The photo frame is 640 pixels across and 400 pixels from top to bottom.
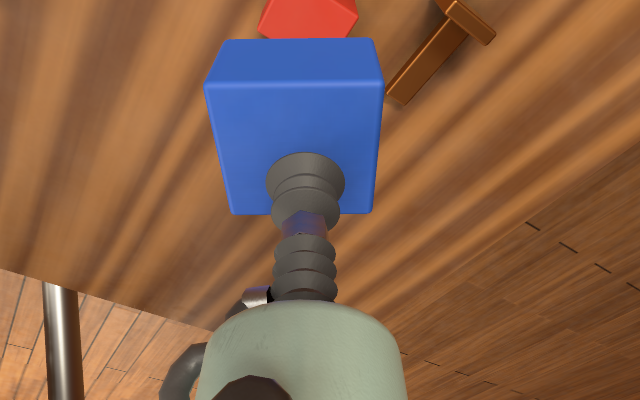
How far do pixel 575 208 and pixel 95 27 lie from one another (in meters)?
1.574

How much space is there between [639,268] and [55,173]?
2.060 meters

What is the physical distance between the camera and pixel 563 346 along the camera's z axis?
2.102 metres

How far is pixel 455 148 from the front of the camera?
1.134ft

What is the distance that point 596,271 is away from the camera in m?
1.672

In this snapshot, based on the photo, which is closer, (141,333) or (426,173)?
(426,173)

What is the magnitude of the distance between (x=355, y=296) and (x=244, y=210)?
38.5cm

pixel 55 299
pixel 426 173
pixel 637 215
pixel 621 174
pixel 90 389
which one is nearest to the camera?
pixel 426 173

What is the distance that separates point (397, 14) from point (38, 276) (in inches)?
18.58

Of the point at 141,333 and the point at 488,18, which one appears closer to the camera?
the point at 488,18

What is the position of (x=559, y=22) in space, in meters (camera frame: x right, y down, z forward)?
(0.165, -0.122, 0.276)

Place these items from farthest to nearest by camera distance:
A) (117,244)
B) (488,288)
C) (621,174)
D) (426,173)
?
(488,288) → (621,174) → (117,244) → (426,173)

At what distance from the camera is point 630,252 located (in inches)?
62.67

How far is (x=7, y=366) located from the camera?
218.5cm

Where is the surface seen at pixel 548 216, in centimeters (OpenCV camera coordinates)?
(82.9, 6.0, 145.0)

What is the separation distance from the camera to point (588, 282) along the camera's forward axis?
172.4 centimetres

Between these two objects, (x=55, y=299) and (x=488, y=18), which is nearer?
(x=488, y=18)

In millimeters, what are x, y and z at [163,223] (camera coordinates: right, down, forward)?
(-158, 24, 404)

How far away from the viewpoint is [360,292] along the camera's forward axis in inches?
19.20

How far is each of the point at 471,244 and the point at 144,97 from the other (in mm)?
347

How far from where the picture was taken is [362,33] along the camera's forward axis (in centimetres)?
27.9

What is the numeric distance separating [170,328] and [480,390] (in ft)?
6.152

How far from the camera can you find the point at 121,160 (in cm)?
35.1
